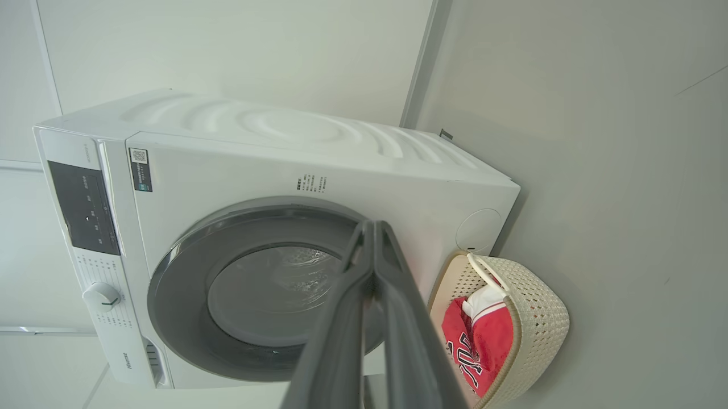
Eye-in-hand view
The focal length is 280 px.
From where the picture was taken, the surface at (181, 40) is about 738 millimetres away.
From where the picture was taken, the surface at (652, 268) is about 336 millimetres away.
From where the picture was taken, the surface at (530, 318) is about 365 millimetres away.
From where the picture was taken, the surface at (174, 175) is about 359 millimetres away.
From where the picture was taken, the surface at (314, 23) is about 773 millimetres away.
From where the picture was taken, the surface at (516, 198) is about 488 millimetres away.
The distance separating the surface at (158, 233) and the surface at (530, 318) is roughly 525 millimetres.
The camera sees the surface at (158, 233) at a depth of 393 millimetres.
